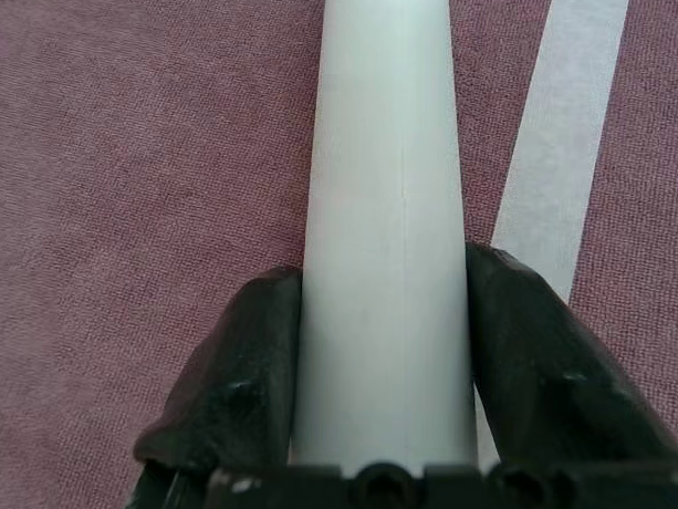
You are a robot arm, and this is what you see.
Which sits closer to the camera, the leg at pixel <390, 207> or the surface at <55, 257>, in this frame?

leg at pixel <390, 207>

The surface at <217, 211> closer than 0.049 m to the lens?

No.

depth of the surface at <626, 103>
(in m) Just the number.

0.118

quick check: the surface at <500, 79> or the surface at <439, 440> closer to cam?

surface at <439, 440>

